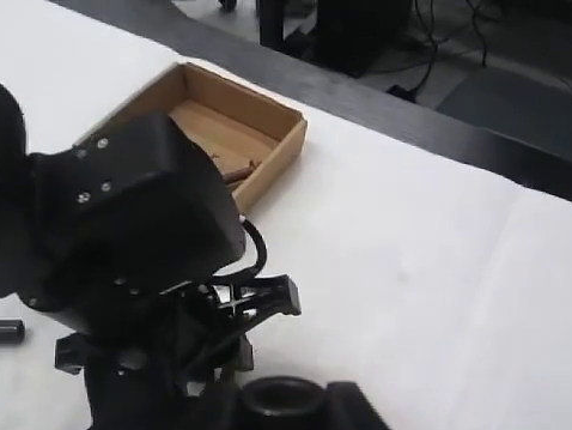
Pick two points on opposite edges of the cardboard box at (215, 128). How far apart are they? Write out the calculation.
Actual span ≈ 16.0 cm
Endpoints: (146, 86), (285, 171)
Span in the image = √((285 − 146)² + (171 − 86)²) = 163 px
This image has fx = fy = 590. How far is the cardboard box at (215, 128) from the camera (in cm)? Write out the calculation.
Depth = focal length × actual span / span in the image = 590 × 16.0 / 163 = 57.9 cm
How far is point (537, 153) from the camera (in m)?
0.601
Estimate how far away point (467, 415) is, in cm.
43.0
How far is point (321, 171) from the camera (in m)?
0.571
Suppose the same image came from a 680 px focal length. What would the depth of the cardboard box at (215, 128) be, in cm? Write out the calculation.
Depth = focal length × actual span / span in the image = 680 × 16.0 / 163 = 66.7 cm
